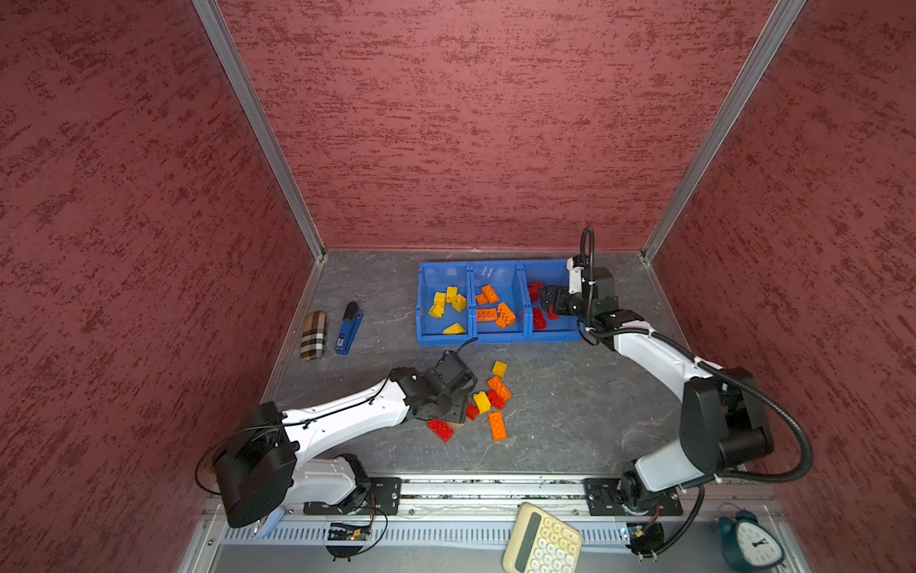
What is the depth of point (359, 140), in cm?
94.8
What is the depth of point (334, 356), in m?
0.983
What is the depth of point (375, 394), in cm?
53.9
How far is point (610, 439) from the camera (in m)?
0.840
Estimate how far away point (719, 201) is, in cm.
93.1
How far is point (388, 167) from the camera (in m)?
1.012
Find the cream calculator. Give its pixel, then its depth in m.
(539, 541), 0.692 m
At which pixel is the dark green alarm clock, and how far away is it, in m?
(748, 544), 0.672 m
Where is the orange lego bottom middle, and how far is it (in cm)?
(497, 422), 85.7 cm
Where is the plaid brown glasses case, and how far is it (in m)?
(315, 326), 1.001 m
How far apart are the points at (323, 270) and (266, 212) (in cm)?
29.4
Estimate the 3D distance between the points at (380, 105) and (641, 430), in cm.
104.5
